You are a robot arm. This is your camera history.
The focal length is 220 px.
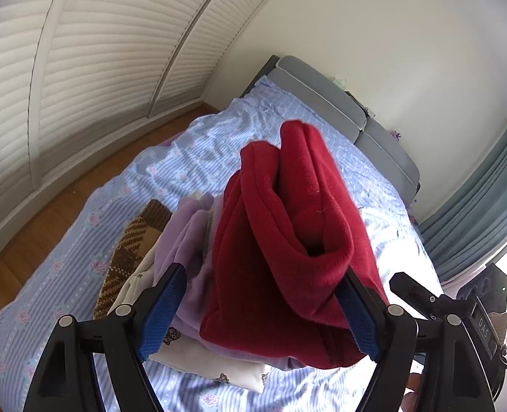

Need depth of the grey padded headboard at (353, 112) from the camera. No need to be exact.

The camera is 1.7 meters from the grey padded headboard at (353, 112).

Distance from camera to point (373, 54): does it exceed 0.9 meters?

Yes.

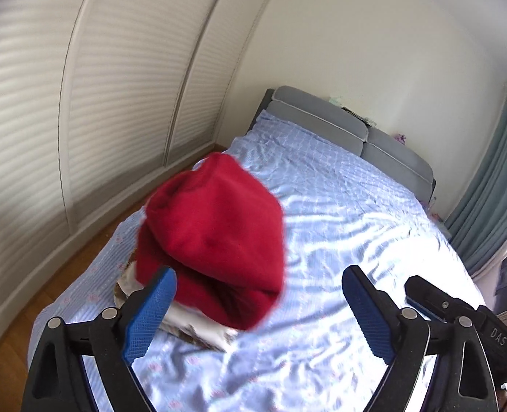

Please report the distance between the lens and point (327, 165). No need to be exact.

Point (327, 165) sits about 1.4 meters away.

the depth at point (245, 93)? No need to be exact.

Close to 2.1 meters.

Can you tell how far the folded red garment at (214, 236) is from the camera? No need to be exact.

Approximately 0.2 meters.

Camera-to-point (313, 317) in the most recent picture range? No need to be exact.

Estimated at 0.4 meters.

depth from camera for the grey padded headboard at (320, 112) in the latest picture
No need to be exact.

Estimated at 1.8 meters.

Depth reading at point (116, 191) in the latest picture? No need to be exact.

About 1.1 meters from the camera.

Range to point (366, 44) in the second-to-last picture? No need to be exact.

Close to 1.5 meters.

